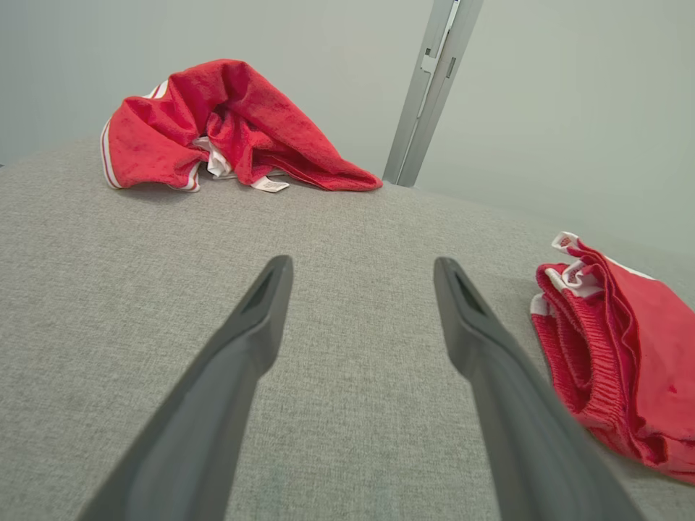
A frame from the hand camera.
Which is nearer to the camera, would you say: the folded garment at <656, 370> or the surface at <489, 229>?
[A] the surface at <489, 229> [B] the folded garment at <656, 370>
B
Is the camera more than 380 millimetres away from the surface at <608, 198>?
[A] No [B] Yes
B
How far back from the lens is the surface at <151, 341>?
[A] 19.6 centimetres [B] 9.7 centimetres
A
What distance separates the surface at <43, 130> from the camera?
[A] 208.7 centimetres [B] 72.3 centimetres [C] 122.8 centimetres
B
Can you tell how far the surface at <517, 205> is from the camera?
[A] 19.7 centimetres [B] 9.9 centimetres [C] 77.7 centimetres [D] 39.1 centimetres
C
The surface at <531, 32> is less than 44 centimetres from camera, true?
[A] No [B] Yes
A
